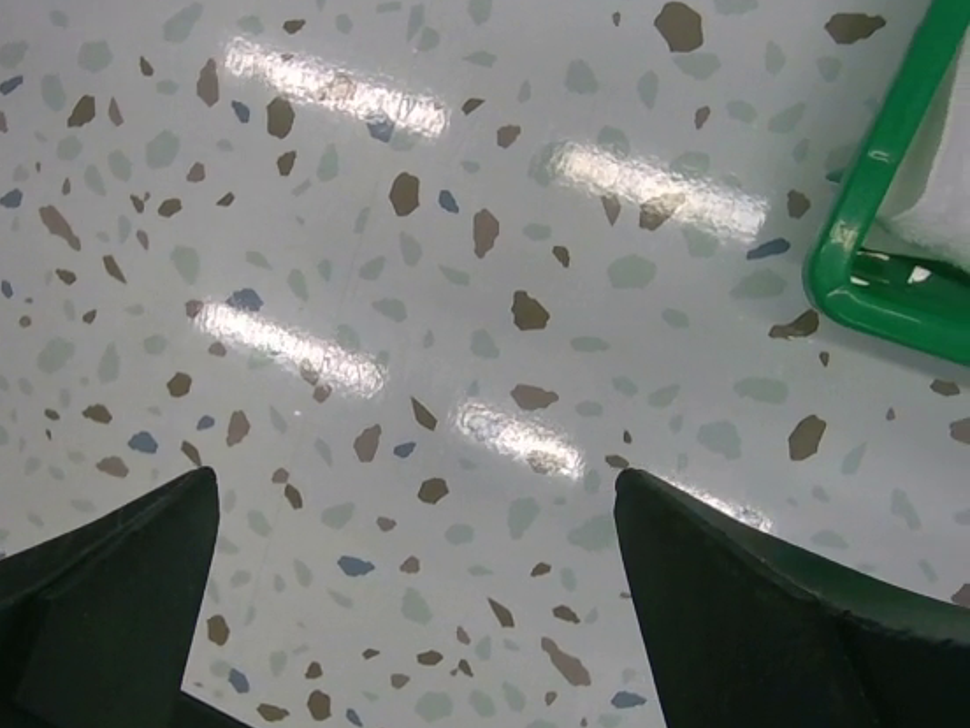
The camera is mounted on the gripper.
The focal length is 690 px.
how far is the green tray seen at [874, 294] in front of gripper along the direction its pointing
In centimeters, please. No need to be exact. 9 centimeters
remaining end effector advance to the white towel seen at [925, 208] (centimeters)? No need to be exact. 11 centimeters
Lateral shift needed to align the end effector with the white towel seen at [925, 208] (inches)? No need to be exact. Right: 6 inches
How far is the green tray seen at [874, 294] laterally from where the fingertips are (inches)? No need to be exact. Right: 6 inches
